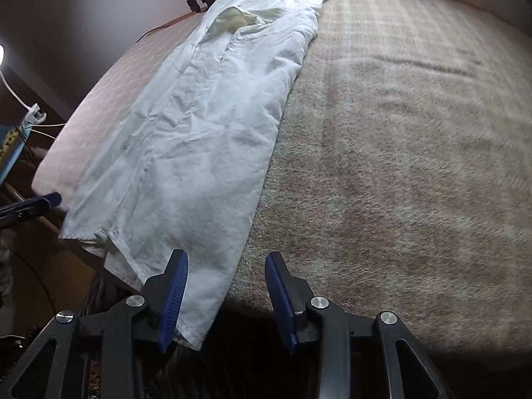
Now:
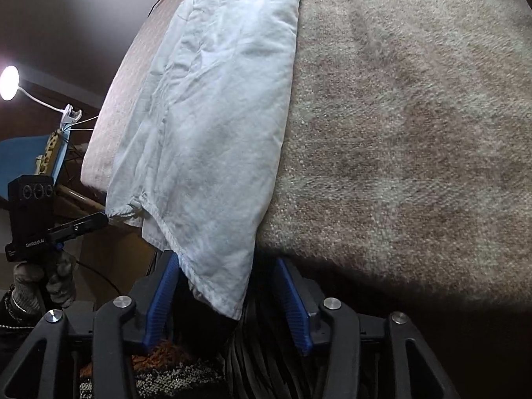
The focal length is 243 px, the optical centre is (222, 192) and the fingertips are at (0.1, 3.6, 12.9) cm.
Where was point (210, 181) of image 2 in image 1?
[192, 242]
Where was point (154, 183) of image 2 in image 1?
[126, 224]
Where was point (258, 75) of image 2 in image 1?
[243, 163]
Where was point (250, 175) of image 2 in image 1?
[228, 244]
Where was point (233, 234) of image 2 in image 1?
[209, 285]
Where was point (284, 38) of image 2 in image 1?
[268, 132]
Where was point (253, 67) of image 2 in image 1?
[239, 154]
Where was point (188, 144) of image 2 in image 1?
[172, 203]
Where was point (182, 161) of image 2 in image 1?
[165, 217]
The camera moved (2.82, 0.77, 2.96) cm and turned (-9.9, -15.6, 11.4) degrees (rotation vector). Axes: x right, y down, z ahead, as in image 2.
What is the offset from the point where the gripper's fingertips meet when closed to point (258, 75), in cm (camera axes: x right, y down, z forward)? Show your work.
Same point in image 1: (243, 163)
Lens distortion: too large to triangulate
Depth by eye: about 12.7 cm
Right of the camera: about 2.1 cm
Down from the camera: about -6.7 cm
Offset = (right, down, depth) - fingertips = (2.1, -6.7, 12.7) - (0.1, 3.6, 12.9) = (2.0, -10.3, -0.2) cm
Would the fingertips close on that exact spot? no
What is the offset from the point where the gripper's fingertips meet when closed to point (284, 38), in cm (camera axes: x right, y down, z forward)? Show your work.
Same point in image 1: (268, 132)
Lens distortion: too large to triangulate
Depth by eye: about 12.8 cm
Right of the camera: about 3.9 cm
Down from the camera: about -9.8 cm
Offset = (right, down, depth) - fingertips = (3.9, -9.8, 12.8) - (0.1, 3.6, 12.9) = (3.8, -13.4, -0.1) cm
Would the fingertips close on that exact spot? no
